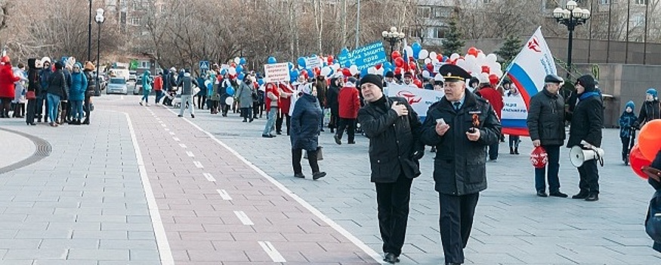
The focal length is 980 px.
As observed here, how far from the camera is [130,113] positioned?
3616cm

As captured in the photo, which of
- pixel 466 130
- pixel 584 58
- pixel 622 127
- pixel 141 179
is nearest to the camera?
pixel 466 130

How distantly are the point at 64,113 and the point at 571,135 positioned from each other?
54.0 feet

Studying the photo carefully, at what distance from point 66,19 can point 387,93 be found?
53460 millimetres

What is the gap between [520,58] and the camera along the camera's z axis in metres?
16.5

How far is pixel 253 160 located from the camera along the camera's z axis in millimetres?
18328

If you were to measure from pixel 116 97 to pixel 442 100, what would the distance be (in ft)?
166

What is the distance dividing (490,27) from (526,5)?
317cm

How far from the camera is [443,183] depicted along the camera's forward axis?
820 cm

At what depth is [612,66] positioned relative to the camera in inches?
1548

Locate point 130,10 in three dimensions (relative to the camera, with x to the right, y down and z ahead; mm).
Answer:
(-16103, -9814, 79000)

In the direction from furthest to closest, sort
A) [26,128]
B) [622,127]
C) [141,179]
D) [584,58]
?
[584,58], [26,128], [622,127], [141,179]

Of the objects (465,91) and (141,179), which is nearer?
(465,91)

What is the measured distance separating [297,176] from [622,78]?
26607 mm

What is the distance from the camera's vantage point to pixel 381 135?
856 cm

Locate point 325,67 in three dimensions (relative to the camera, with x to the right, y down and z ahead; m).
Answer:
(-0.16, -1.97, 29.94)

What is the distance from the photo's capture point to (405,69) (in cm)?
2731

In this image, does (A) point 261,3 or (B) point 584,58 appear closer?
(B) point 584,58

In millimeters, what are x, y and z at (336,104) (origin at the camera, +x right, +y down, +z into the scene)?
(162, -760, 26359)

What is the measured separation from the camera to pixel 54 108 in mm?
25234

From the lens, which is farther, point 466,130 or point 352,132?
point 352,132

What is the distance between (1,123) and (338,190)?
50.6 ft

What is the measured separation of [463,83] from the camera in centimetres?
823
